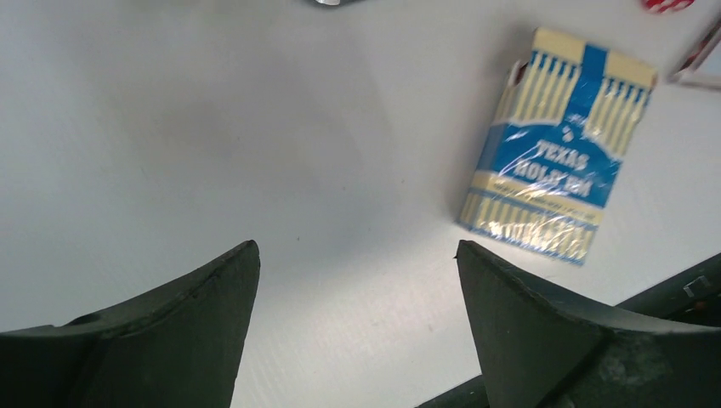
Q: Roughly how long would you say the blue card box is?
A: Approximately 10.8 centimeters.
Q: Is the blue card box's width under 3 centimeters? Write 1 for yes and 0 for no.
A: 0
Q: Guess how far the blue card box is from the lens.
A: The camera is 18.5 centimeters from the blue card box.
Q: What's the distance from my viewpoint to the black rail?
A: Roughly 21.7 centimeters.
